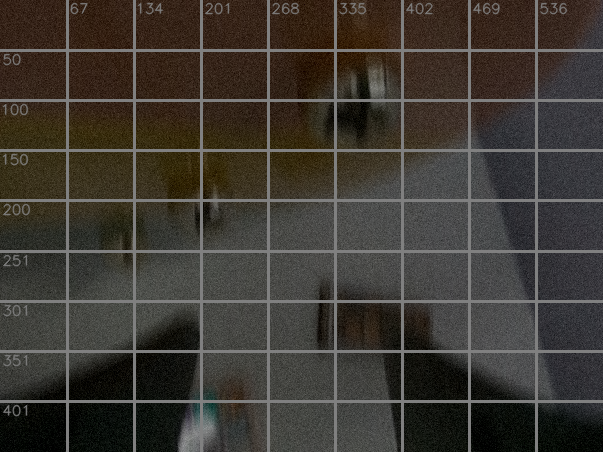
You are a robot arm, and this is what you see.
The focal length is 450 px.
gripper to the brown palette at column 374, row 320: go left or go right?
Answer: Right.
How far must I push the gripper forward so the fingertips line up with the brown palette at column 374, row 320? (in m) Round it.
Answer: Around 0.13 meters.
